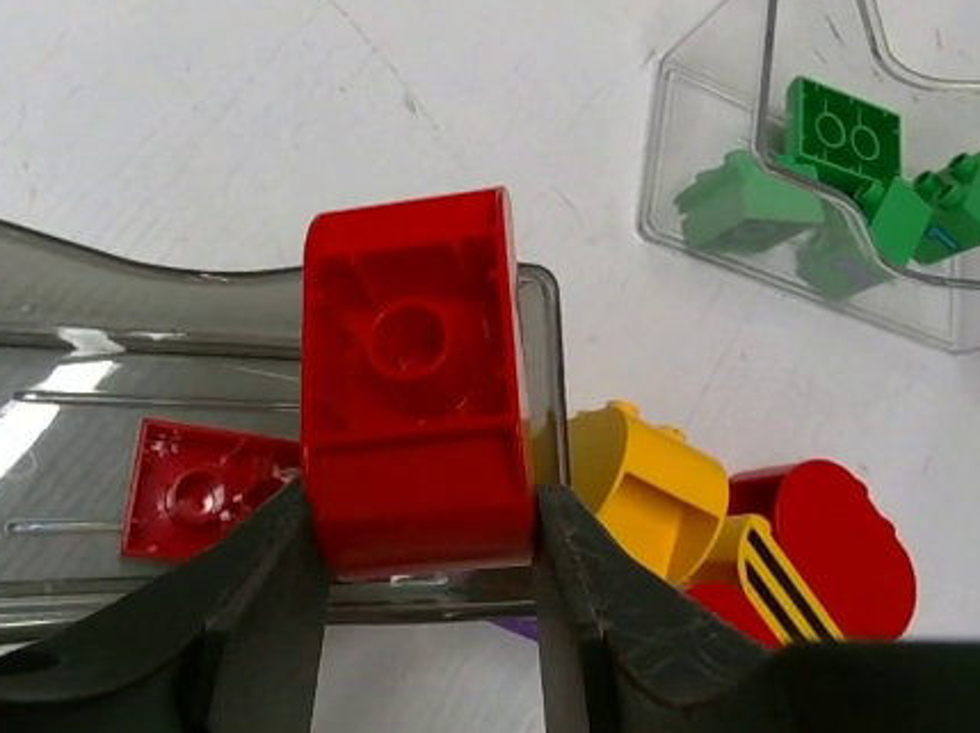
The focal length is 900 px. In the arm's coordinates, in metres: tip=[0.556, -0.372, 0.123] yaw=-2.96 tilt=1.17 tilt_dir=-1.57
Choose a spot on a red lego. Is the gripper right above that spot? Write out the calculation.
Red lego: pixel (419, 473)
Spot straight below the gripper: (432, 502)
Offset right in the image ≈ -0.010 m
Offset up in the image ≈ 0.002 m
Image right, in the arm's axes = (cos(yaw), sin(yaw)) = (cos(-2.96), sin(-2.96)) = (-0.984, -0.181)
Image up, in the arm's axes = (-sin(yaw), cos(yaw)) = (0.181, -0.984)
Move = offset right × image right + offset up × image up = -0.010 × (-0.984, -0.181) + 0.002 × (0.181, -0.984) = (0.010, 0.000) m
Target = tip + move = (0.556, -0.372) + (0.010, 0.000) = (0.566, -0.372) m
Distance to move = √(0.010² + 0.000²) = 0.010 m
Lined up (within 0.02 m)? 0.010 < 0.02, so yes
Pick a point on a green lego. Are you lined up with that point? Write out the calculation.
Green lego: pixel (972, 192)
Spot straight below the gripper: (432, 502)
Offset right in the image ≈ 0.231 m
Offset up in the image ≈ 0.133 m
Image right, in the arm's axes = (cos(yaw), sin(yaw)) = (cos(-2.96), sin(-2.96)) = (-0.984, -0.181)
Image up, in the arm's axes = (-sin(yaw), cos(yaw)) = (0.181, -0.984)
Move = offset right × image right + offset up × image up = 0.231 × (-0.984, -0.181) + 0.133 × (0.181, -0.984) = (-0.203, -0.173) m
Target = tip + move = (0.556, -0.372) + (-0.203, -0.173) = (0.353, -0.545) m
Distance to move = √((-0.203)² + (-0.173)²) = 0.267 m
Lined up (within 0.02 m)? 0.267 ≥ 0.02, so no
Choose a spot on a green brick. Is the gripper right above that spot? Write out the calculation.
Green brick: pixel (738, 211)
Spot straight below the gripper: (432, 502)
Offset right in the image ≈ 0.128 m
Offset up in the image ≈ 0.109 m
Image right, in the arm's axes = (cos(yaw), sin(yaw)) = (cos(-2.96), sin(-2.96)) = (-0.984, -0.181)
Image up, in the arm's axes = (-sin(yaw), cos(yaw)) = (0.181, -0.984)
Move = offset right × image right + offset up × image up = 0.128 × (-0.984, -0.181) + 0.109 × (0.181, -0.984) = (-0.106, -0.130) m
Target = tip + move = (0.556, -0.372) + (-0.106, -0.130) = (0.450, -0.502) m
Distance to move = √((-0.106)² + (-0.130)²) = 0.168 m
Lined up (within 0.02 m)? 0.168 ≥ 0.02, so no
